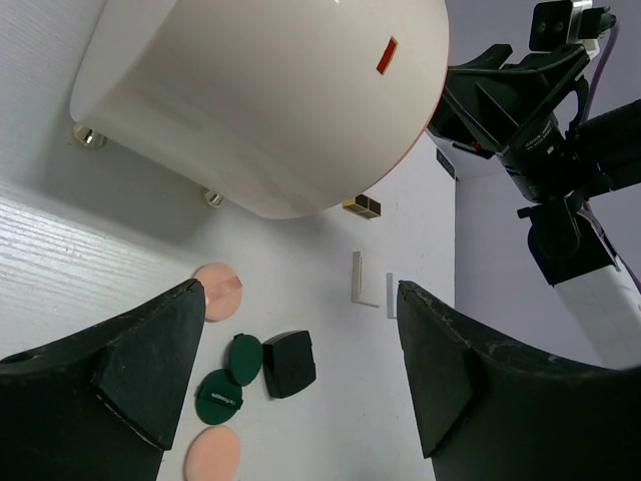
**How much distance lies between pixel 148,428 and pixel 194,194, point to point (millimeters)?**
326 mm

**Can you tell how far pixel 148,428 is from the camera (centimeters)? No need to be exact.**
10 cm, roughly.

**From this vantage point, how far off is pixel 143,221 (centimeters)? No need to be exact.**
About 36 cm.

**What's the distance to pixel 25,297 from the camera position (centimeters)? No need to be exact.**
About 28 cm.

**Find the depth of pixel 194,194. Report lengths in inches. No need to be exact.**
About 16 in from the camera.

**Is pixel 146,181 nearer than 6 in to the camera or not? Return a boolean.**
false

